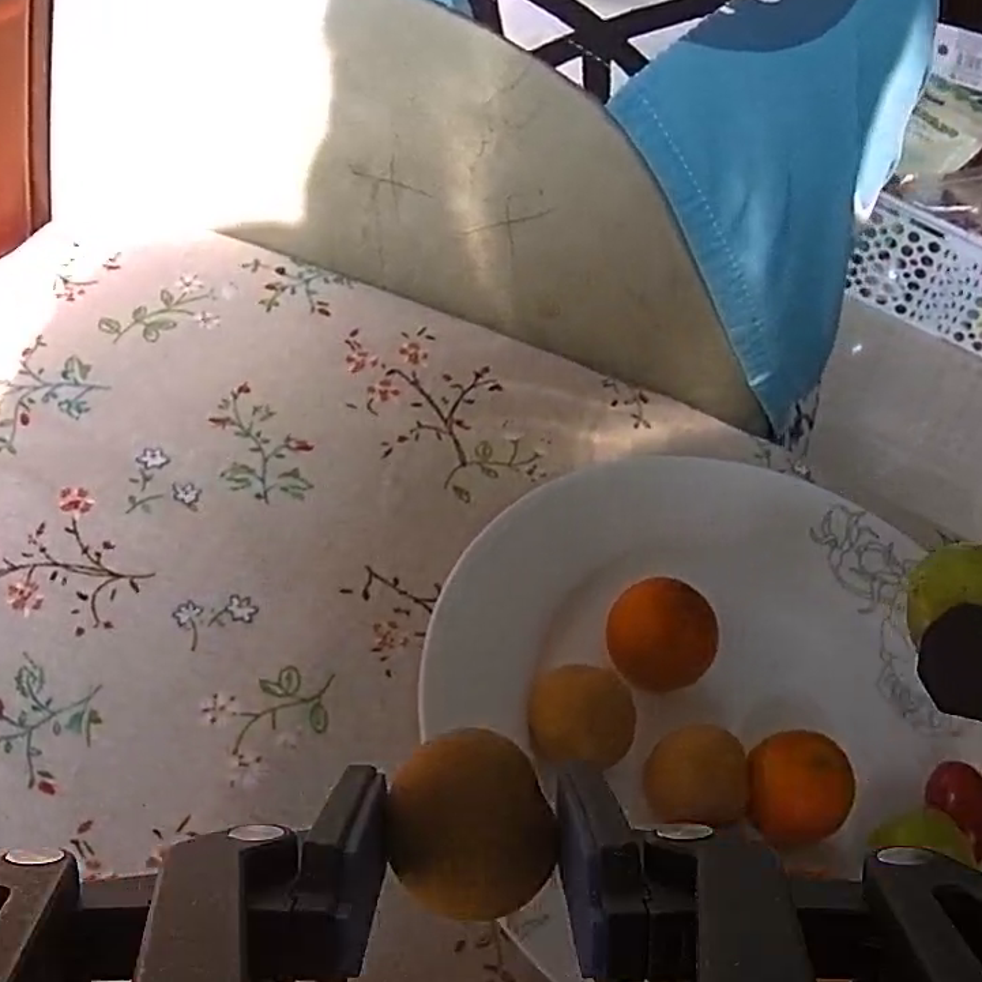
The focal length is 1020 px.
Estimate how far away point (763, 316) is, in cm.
34.2
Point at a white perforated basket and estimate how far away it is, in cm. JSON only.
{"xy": [936, 277], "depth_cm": 113.0}
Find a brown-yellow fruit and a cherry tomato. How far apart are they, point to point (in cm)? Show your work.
Brown-yellow fruit: pixel (466, 805), depth ~ 13.9 cm
Cherry tomato: pixel (958, 786), depth ~ 26.4 cm
Difference across the image ~ 14.3 cm
Depth difference = 26.4 - 13.9 = 12.5 cm
Straight-line distance = sqrt(difference across the image**2 + depth difference**2) = sqrt(14.3**2 + 12.5**2) = 19.0 cm
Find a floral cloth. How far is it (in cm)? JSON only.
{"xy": [96, 559], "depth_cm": 28.2}
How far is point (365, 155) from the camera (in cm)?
35.3
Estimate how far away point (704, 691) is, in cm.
29.0
